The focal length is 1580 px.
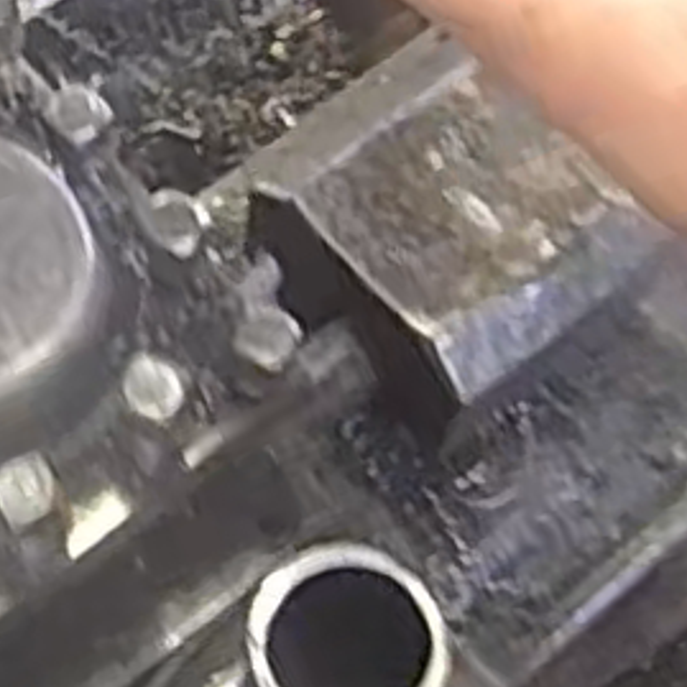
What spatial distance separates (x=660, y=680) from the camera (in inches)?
61.40

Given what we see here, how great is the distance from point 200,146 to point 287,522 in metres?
0.326

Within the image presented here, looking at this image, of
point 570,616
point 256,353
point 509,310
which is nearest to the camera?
point 256,353

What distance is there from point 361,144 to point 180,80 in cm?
26.4

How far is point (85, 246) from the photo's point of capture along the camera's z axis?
0.428 metres

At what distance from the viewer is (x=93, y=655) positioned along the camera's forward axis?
52.9 cm

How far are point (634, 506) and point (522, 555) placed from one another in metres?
0.055

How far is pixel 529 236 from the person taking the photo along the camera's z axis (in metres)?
0.582

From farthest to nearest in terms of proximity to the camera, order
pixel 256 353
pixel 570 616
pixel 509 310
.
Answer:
pixel 570 616, pixel 509 310, pixel 256 353

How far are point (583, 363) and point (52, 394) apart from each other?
0.307 meters

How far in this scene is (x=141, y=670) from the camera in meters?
0.526

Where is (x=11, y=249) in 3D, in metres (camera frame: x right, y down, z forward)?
(-0.090, -0.026, 0.425)

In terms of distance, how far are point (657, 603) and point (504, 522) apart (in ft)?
3.150

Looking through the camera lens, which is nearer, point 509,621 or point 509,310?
point 509,310

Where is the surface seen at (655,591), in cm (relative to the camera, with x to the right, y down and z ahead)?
(29.8, 23.9, 154.9)

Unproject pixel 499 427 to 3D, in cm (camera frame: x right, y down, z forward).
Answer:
(6.2, 3.4, 64.7)

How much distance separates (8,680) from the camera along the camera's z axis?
0.521m

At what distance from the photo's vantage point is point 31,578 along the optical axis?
0.435 meters

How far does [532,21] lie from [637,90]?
1.14 inches

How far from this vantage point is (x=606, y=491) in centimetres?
65.9

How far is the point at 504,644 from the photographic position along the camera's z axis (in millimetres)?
624

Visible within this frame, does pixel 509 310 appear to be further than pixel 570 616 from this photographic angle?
No

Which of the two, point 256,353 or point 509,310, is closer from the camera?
point 256,353
